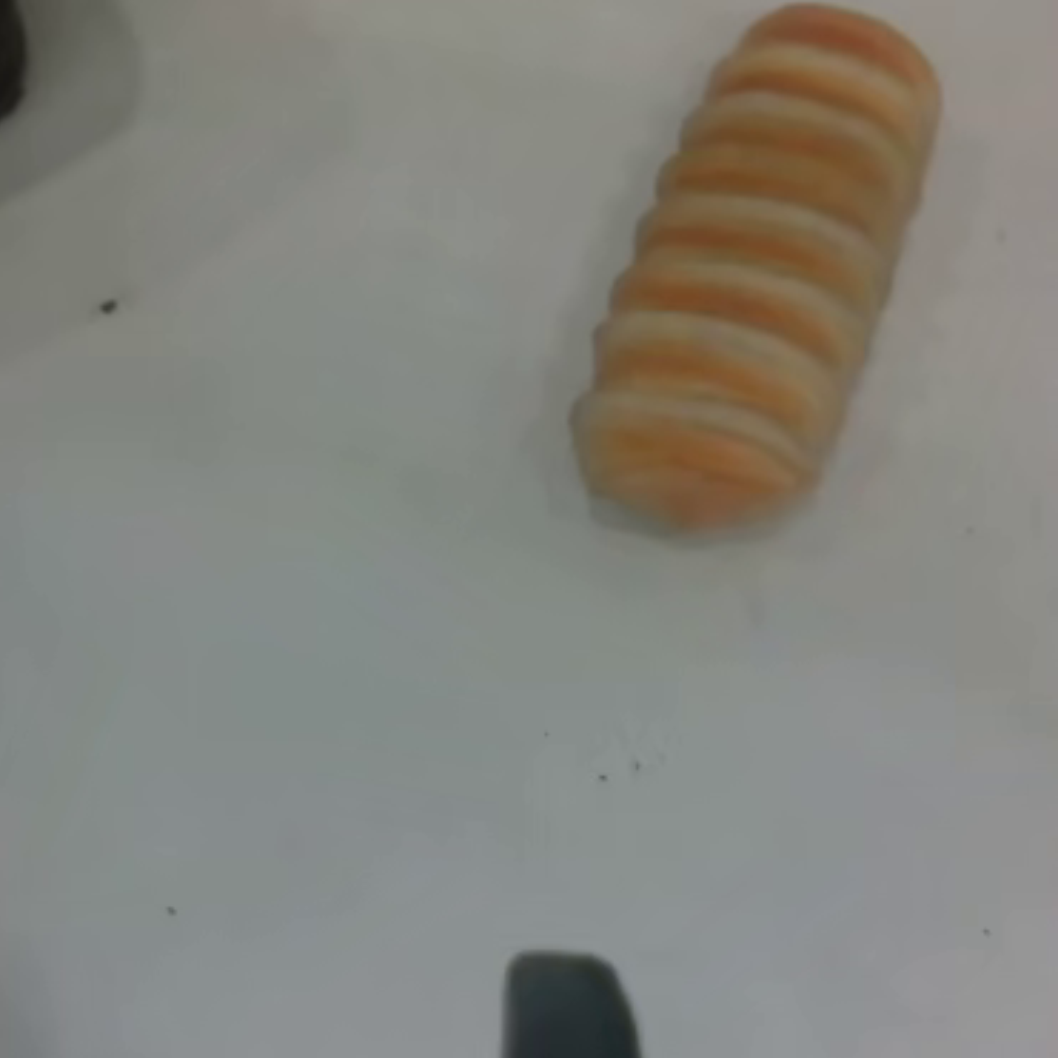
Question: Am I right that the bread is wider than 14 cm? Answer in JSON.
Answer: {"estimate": false}

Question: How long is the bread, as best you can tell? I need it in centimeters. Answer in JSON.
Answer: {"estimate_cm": 14}

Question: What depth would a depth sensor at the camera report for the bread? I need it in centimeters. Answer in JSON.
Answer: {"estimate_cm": 42}

